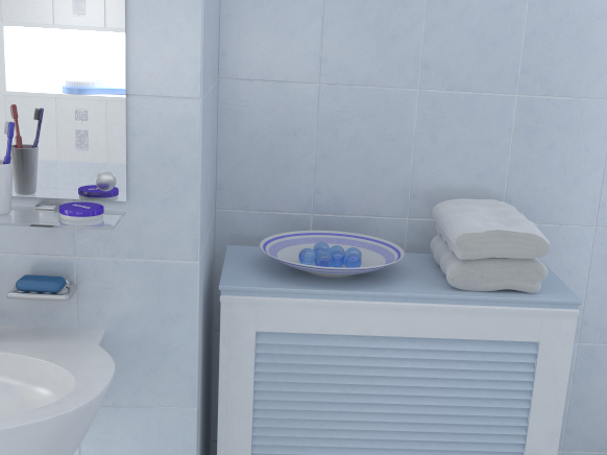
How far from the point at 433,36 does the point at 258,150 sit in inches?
20.6

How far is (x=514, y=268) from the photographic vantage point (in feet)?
6.80

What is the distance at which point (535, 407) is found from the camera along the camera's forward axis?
2.13 meters

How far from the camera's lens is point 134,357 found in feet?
6.48

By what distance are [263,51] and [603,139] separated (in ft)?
2.97

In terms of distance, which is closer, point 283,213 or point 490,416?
point 490,416

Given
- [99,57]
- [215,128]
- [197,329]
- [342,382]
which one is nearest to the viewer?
[99,57]

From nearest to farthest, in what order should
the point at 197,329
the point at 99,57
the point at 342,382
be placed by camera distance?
1. the point at 99,57
2. the point at 197,329
3. the point at 342,382

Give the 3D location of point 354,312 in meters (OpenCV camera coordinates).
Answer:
(0.11, 0.19, 2.06)

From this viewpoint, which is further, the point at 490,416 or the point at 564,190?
the point at 564,190

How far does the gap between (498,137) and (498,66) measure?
0.18 meters

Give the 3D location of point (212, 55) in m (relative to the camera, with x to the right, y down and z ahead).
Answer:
(-0.20, -0.38, 2.09)

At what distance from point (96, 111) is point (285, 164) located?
0.66m

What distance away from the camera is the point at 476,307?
6.78ft

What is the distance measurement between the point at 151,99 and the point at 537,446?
1.19 metres

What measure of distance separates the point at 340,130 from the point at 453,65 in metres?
0.33

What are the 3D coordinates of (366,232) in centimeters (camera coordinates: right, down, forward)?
(17, 1, 245)

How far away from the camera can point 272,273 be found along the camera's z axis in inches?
84.7

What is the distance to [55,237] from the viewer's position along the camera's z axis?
1.91m

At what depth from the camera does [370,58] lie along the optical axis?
2342 millimetres

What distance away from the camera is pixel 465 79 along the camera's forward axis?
2.36 metres

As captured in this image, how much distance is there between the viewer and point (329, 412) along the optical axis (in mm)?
2130
